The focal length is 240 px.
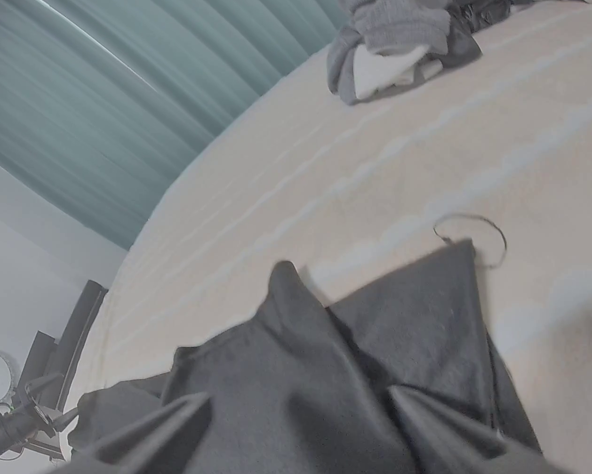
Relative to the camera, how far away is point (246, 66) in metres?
1.241

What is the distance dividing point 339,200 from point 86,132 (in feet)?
6.594

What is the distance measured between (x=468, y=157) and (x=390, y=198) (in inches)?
2.28

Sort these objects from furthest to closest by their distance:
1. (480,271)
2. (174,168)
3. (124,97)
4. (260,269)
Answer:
(174,168), (124,97), (260,269), (480,271)

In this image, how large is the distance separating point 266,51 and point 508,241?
5.018 ft

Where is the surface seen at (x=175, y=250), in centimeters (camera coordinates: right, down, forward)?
(-23.7, 2.3, 44.9)

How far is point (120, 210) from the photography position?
1.809 meters

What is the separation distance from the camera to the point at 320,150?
0.273 m

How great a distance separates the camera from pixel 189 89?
128.6 centimetres

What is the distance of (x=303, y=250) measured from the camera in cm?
18.6

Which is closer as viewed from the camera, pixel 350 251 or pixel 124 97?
pixel 350 251

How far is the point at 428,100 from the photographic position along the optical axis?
199 mm

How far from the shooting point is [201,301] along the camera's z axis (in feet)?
0.813

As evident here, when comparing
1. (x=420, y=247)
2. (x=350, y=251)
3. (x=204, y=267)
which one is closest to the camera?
(x=420, y=247)

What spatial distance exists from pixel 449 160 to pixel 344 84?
218 mm

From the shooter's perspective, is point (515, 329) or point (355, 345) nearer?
point (515, 329)

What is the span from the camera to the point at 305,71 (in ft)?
2.474

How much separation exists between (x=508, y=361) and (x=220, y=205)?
1.350ft

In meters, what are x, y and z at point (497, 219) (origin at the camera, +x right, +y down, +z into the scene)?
(0.100, -0.012, 0.102)

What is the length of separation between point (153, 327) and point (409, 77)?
0.452 m

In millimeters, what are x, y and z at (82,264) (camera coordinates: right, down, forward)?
(-1973, 194, 1791)

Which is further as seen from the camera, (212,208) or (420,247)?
(212,208)

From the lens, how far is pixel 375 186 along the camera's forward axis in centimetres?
17.5
